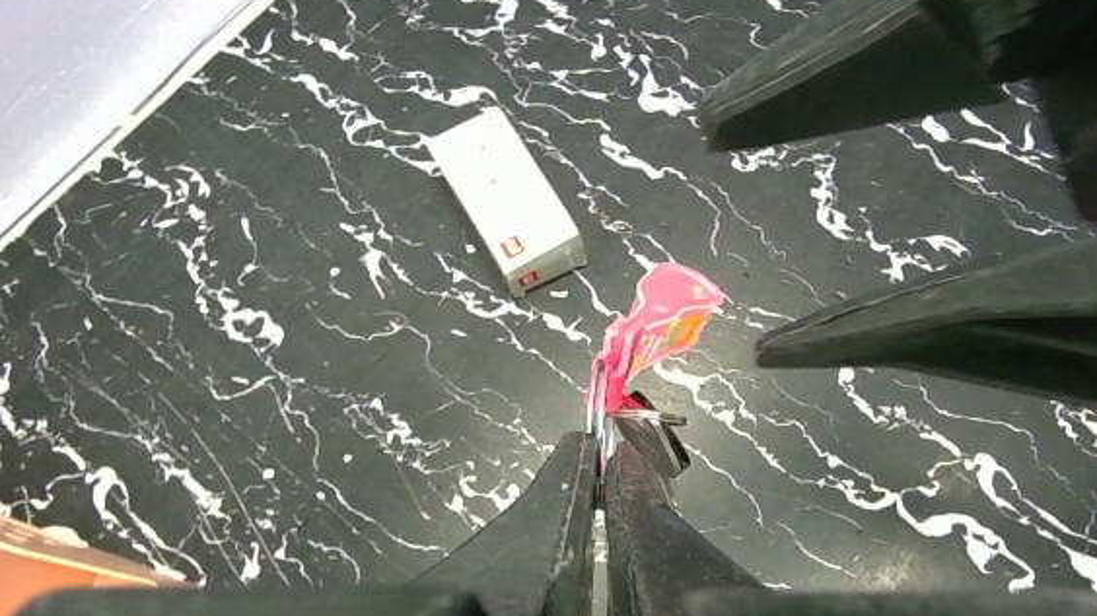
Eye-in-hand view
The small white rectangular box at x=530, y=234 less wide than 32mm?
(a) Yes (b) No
(b) No
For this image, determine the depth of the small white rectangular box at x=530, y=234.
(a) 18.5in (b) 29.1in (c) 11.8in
(a) 18.5in
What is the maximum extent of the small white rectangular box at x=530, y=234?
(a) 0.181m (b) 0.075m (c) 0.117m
(c) 0.117m
